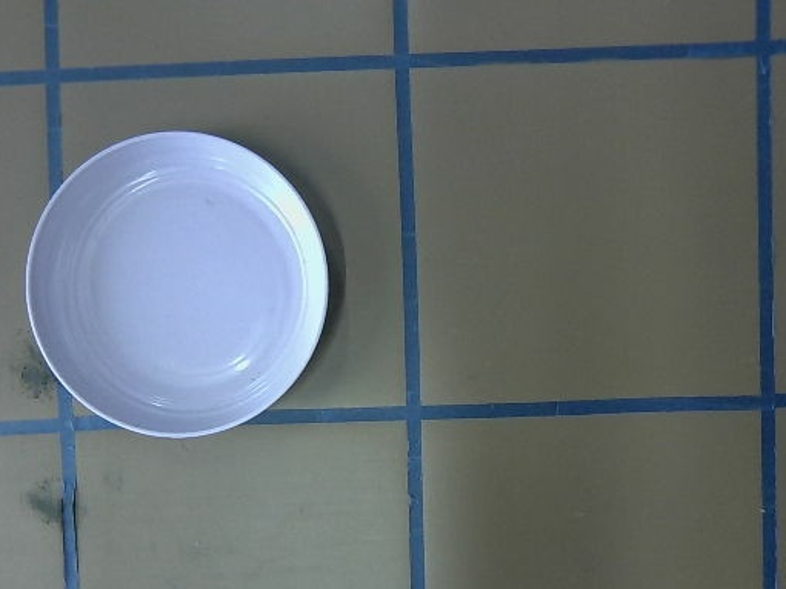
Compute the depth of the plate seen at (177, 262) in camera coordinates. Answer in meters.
0.484
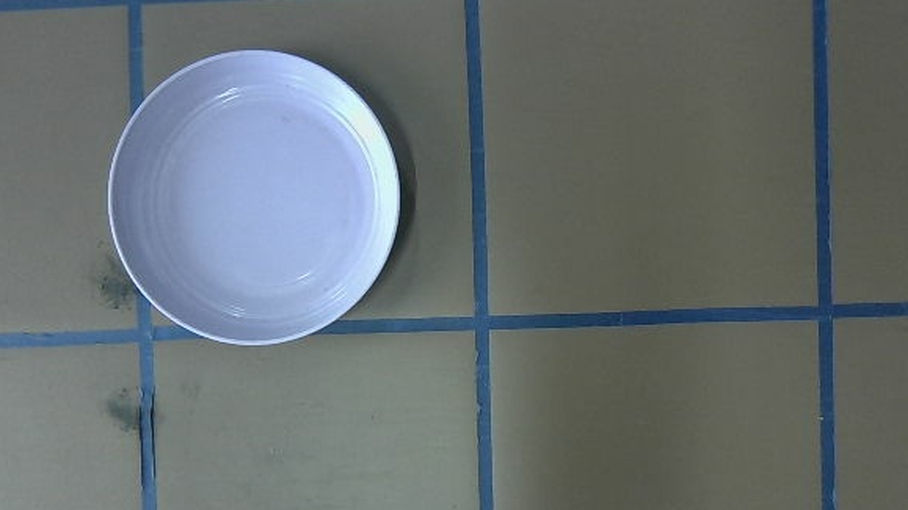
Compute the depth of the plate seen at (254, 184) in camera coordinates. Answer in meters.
0.511
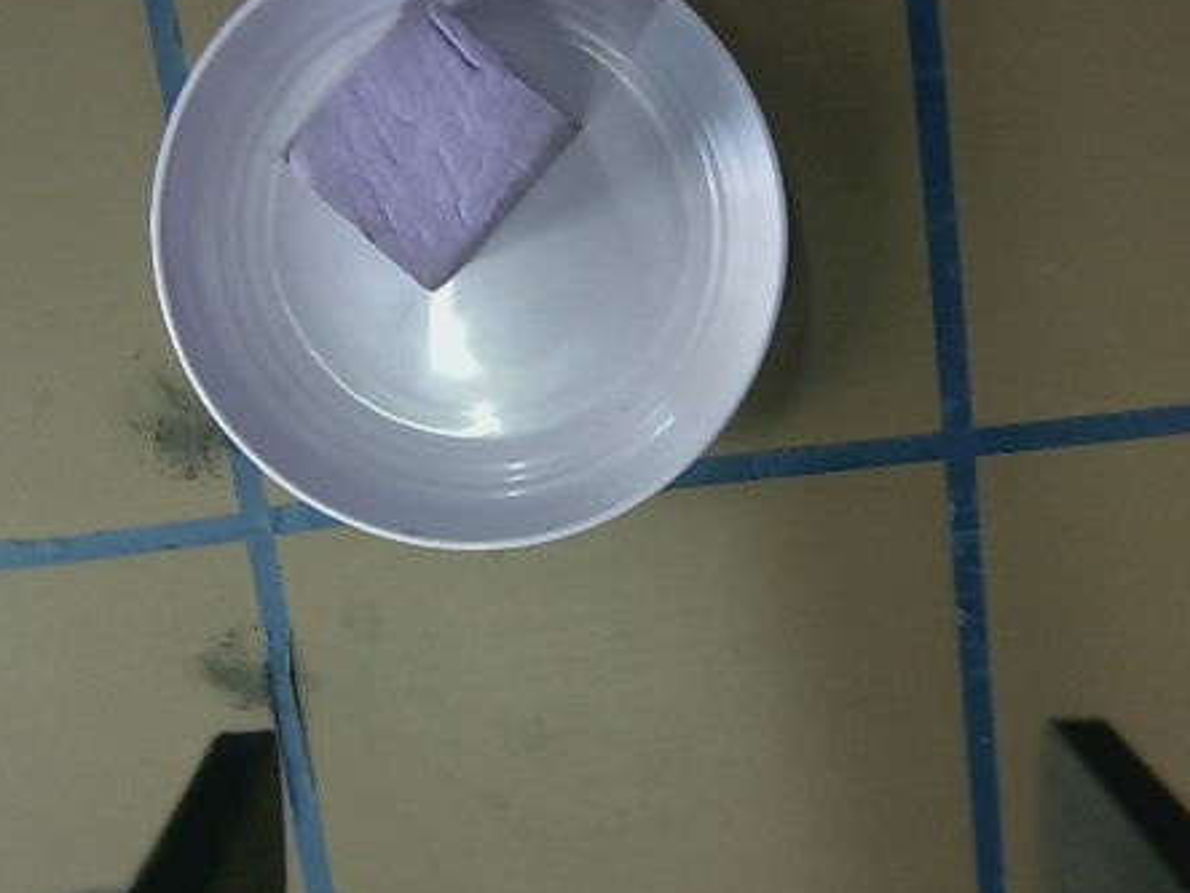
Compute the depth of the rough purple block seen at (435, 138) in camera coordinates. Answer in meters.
0.350
